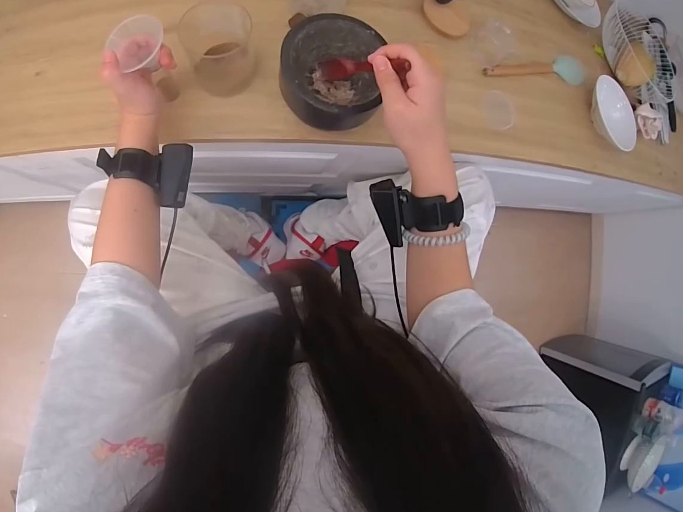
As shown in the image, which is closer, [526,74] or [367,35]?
[367,35]

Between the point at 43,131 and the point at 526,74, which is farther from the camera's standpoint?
the point at 526,74

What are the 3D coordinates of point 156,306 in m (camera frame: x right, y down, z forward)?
(-0.177, 0.052, 0.325)

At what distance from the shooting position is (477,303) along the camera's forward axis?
0.384 metres

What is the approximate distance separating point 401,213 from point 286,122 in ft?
0.678

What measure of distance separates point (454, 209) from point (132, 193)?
1.093ft

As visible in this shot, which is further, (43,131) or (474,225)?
(474,225)

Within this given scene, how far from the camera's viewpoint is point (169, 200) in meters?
0.356

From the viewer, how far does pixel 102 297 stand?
289mm

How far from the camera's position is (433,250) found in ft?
1.305

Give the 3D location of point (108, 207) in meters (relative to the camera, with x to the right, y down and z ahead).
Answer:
(-0.239, -0.050, 0.327)

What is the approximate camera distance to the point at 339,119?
0.451 m

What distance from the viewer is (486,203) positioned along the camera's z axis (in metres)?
0.603

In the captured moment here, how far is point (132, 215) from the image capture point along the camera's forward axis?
0.333 metres

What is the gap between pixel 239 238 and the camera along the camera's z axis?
736 millimetres

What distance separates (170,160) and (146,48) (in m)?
0.141

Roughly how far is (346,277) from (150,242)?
0.260 meters

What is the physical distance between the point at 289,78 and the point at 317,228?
449 millimetres

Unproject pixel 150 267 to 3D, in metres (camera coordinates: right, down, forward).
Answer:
(-0.197, 0.014, 0.348)

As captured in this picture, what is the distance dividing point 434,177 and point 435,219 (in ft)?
0.143

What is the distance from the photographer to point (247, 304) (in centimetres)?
45.7
